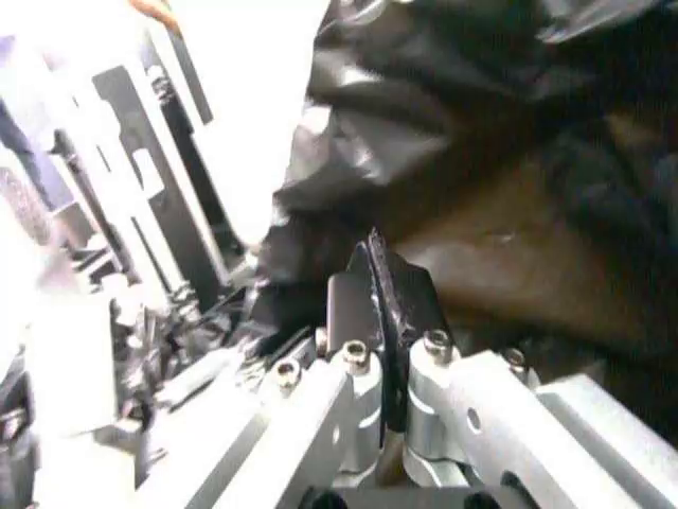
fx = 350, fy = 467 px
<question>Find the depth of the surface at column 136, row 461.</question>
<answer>about 15.2 centimeters</answer>
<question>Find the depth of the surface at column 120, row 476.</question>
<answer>about 14.4 centimeters</answer>
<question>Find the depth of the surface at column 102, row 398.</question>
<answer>about 14.5 centimeters</answer>
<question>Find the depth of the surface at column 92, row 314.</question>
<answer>about 14.6 centimeters</answer>
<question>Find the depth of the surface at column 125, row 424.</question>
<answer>about 15.5 centimeters</answer>
